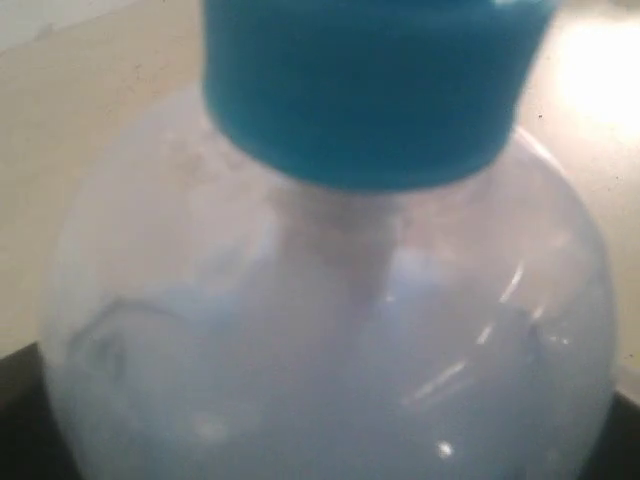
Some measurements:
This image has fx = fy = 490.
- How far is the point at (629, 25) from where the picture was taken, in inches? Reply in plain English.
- Estimated at 21.0 in.
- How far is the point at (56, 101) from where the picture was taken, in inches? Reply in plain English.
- Estimated at 16.6 in.
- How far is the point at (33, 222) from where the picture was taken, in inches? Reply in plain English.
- Estimated at 12.6 in.
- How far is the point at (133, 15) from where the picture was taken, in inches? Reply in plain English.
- Estimated at 21.4 in.
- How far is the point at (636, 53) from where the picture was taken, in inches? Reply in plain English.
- Estimated at 19.2 in.
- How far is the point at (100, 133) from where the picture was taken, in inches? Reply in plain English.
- Estimated at 15.3 in.
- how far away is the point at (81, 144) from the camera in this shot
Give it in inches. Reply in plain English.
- Estimated at 14.9 in.
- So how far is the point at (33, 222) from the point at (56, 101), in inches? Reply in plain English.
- ~5.8 in
